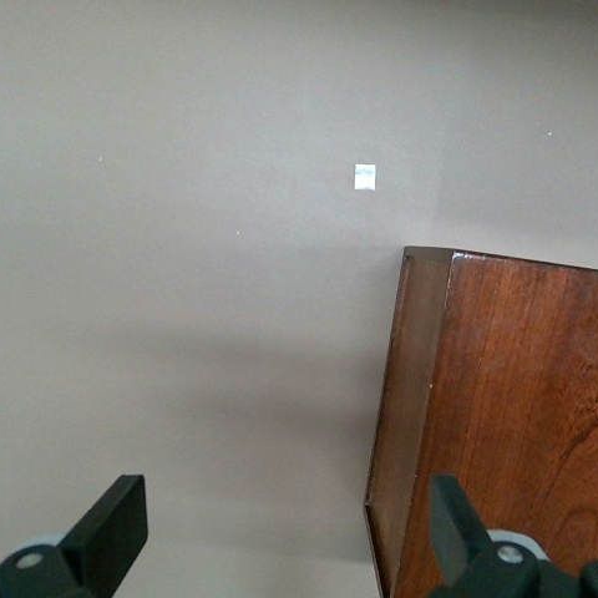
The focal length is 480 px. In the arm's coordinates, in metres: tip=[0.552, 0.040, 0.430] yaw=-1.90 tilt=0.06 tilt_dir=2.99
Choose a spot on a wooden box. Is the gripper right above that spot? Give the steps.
Wooden box: at (552, 385)
Where the gripper would land: (306, 302)
Offset right in the image ≈ 0.205 m
Offset up in the image ≈ -0.044 m
Image right, in the arm's axes = (cos(yaw), sin(yaw)) = (cos(-1.90), sin(-1.90)) = (-0.323, -0.946)
Image up, in the arm's axes = (-sin(yaw), cos(yaw)) = (0.946, -0.323)
Move = offset right × image right + offset up × image up = 0.205 × (-0.323, -0.946) + (-0.044) × (0.946, -0.323) = (-0.108, -0.180) m
Target = tip + move = (0.552, 0.040) + (-0.108, -0.180) = (0.444, -0.140) m
Distance to move = √((-0.108)² + (-0.180)²) = 0.210 m
Lined up (within 0.02 m)? 0.210 ≥ 0.02, so no
